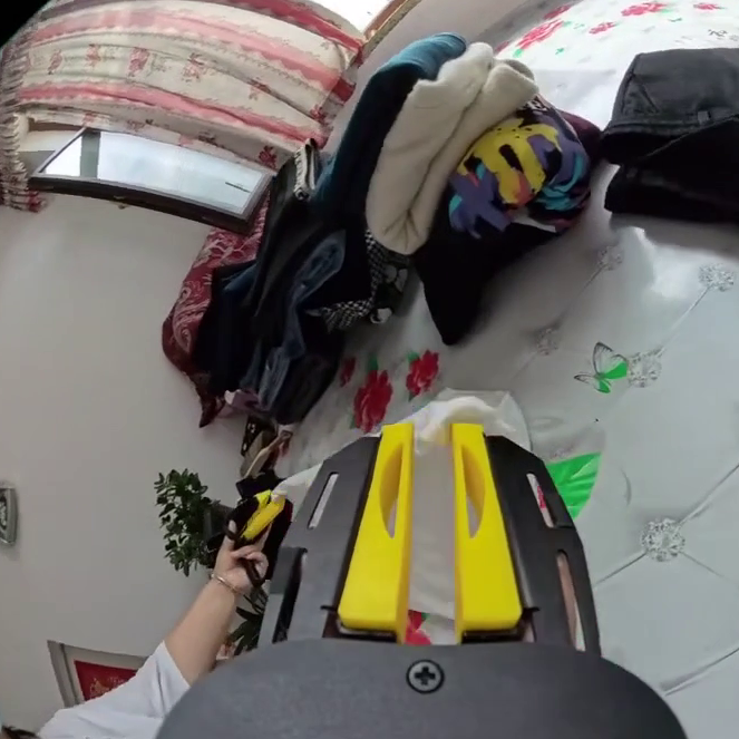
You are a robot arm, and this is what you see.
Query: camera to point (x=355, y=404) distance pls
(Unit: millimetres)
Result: I'd estimate 716 mm.
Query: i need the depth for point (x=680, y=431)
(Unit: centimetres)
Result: Maybe 16.6 cm.
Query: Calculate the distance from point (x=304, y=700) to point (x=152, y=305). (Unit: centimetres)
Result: 213.1 cm or so.
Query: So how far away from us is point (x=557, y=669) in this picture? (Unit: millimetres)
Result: The camera is 30 mm from point (x=557, y=669).
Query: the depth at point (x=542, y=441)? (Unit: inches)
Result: 11.1 in, roughly.
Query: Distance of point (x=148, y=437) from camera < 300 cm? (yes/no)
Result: yes
